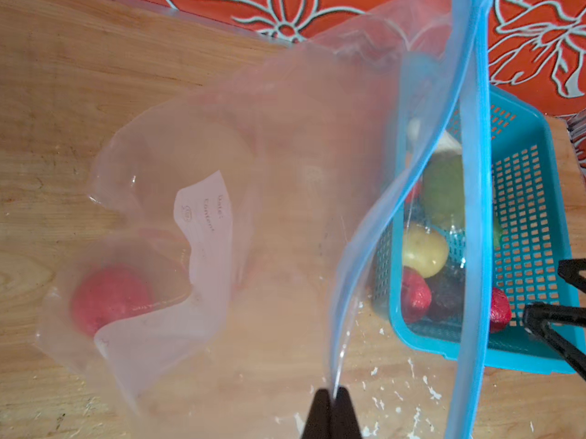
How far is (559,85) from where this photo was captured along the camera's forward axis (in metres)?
0.577

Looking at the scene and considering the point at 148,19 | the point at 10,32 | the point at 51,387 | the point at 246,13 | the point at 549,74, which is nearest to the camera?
the point at 51,387

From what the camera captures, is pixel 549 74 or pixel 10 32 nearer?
pixel 10 32

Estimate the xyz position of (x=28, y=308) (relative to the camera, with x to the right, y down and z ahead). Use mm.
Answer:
(-238, 76, 311)

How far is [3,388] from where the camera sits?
289 millimetres

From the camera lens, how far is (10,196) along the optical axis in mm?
337

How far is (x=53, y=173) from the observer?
35.2cm

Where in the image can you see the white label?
(205, 220)

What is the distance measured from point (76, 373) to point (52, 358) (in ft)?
0.078

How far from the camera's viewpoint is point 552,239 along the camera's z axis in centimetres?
37.8

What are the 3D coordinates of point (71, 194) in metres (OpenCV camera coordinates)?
(-0.225, -0.023, 0.350)

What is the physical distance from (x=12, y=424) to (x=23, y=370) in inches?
1.53

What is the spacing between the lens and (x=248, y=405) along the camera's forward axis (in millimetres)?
323

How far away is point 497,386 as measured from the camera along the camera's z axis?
1.291ft

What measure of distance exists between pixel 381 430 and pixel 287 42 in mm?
529

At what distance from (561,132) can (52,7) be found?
2.933 feet

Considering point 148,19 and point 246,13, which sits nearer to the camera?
point 148,19

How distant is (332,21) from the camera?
0.481 meters
